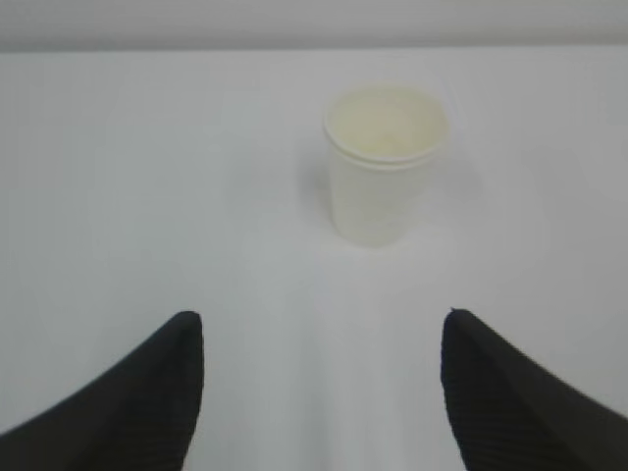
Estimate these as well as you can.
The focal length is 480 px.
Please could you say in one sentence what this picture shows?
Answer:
The picture shows a pale, cup-shaped object on a light surface, with two dark gripper fingers in the foreground.
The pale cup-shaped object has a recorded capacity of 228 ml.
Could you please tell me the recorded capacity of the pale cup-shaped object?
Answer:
Its recorded capacity is 228 ml.
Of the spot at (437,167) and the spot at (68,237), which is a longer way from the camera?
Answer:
spot at (437,167)
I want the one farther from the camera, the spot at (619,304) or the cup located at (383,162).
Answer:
spot at (619,304)
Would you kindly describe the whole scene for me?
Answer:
A whitish, cup-like object with a rounded rim stands on a plain, pale surface, a little right of centre and towards the back. Two dark gripper fingers reach in from the bottom left and bottom right corners. A thin dark line runs across the top of the view, with a light grey area beyond it, and the image is slightly blurry.
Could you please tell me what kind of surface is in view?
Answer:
A plain, pale grey-white surface.
